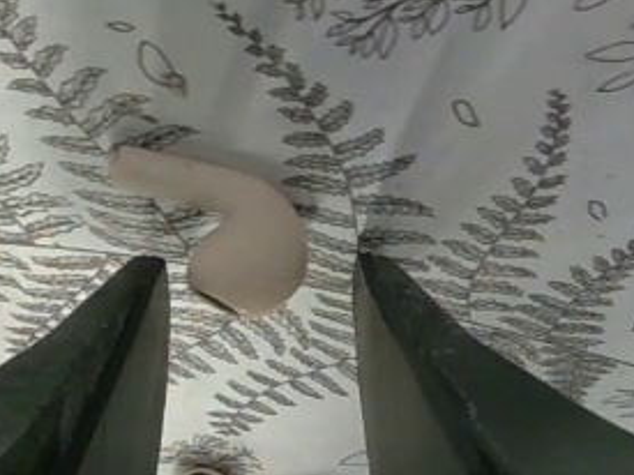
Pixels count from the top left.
(1) What distance is the point at [77, 469] from the camera at? Report lengths in metres.
Solution: about 0.081 m
(2) Tell me the distance from the viewpoint to the point at [446, 390]. Report lengths in metres.
Solution: about 0.093 m
(3) Given the point at [190, 273] and the point at [317, 466], return the one closer to the camera.
Solution: the point at [190, 273]
